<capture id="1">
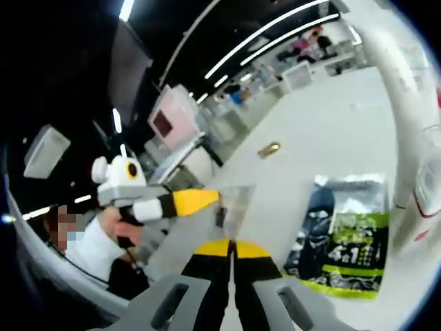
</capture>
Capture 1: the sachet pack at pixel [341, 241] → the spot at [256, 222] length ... 14.0 centimetres
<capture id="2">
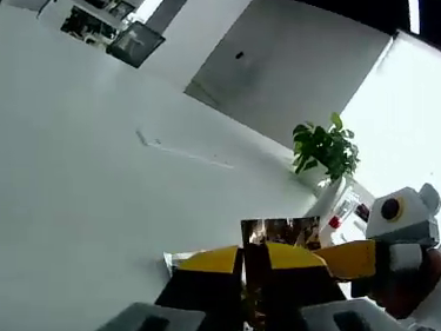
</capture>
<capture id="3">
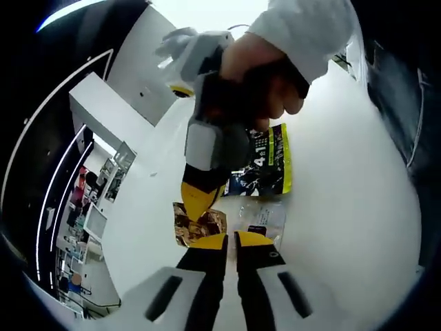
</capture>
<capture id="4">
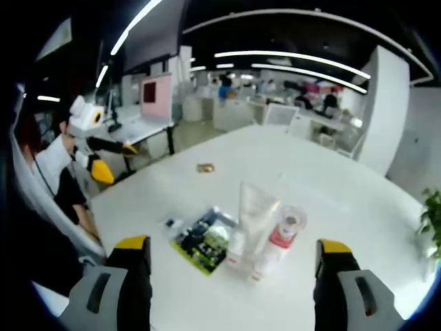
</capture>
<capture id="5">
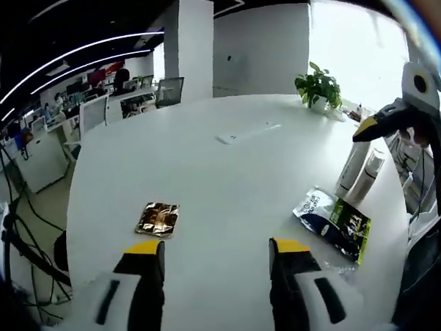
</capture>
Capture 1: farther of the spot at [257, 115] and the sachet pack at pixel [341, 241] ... the spot at [257, 115]
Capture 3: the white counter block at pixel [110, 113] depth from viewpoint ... 197.6 centimetres
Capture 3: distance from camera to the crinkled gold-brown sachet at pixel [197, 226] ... 14.3 centimetres
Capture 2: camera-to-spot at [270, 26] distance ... 312.2 centimetres
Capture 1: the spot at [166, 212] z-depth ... 14.3 centimetres
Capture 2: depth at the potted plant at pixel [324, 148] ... 105.0 centimetres
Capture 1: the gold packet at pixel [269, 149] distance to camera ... 39.6 centimetres
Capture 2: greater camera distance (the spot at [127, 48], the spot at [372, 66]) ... the spot at [372, 66]
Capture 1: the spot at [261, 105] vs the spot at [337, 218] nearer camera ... the spot at [337, 218]
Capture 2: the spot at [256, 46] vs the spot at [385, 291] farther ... the spot at [256, 46]
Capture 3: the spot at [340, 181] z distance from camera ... 11.6 centimetres
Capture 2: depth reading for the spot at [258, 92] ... 305.4 centimetres
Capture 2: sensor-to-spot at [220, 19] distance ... 259.6 centimetres
